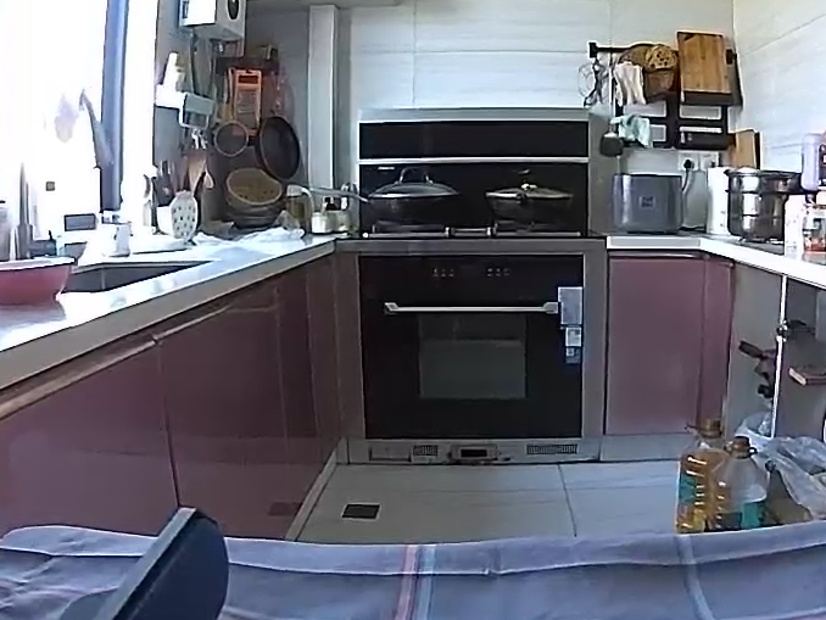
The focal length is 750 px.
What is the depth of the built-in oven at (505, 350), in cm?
255.8
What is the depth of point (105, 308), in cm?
96.1
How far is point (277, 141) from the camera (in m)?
2.832
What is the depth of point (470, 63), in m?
2.939
